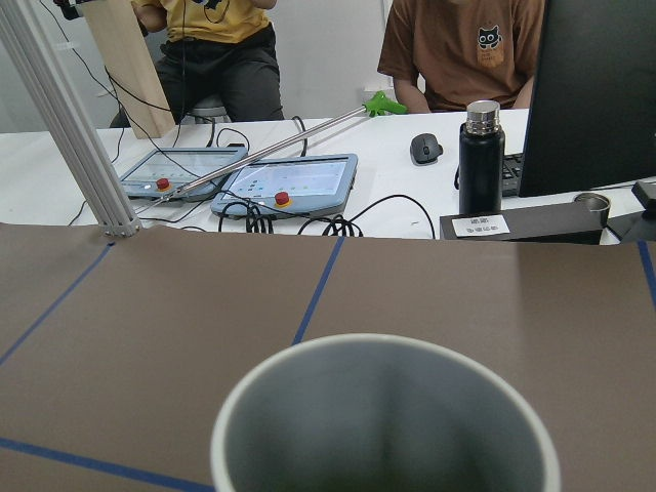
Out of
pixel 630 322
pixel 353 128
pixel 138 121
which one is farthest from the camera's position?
pixel 138 121

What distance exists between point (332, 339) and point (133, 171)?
3.962ft

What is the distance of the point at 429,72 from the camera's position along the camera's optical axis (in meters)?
1.525

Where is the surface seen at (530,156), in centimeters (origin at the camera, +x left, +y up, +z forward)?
(-26.8, 11.8, 63.3)

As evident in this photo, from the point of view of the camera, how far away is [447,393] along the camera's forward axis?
0.150m

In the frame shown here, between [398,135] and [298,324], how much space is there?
753mm

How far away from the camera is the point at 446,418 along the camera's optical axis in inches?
5.96

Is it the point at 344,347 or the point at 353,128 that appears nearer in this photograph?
the point at 344,347

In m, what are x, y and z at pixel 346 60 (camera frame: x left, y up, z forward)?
(-0.093, 0.967, 2.498)

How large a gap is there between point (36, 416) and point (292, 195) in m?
0.605

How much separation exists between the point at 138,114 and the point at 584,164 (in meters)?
1.252

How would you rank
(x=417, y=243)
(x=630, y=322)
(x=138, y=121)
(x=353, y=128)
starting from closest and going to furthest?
(x=630, y=322) < (x=417, y=243) < (x=353, y=128) < (x=138, y=121)

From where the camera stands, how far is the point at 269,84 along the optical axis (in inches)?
64.63

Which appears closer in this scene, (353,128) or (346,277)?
(346,277)

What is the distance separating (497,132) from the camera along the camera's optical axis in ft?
2.408

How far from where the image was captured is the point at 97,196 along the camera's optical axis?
0.785 m

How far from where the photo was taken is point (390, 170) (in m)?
1.076

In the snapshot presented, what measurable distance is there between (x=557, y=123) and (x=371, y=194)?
17.95 inches

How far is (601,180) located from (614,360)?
0.290m

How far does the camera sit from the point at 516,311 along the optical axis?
0.558 metres

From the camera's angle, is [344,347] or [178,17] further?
[178,17]

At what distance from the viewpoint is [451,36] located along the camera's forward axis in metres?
1.447

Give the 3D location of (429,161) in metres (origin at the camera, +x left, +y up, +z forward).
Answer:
(-0.228, 0.188, 1.071)
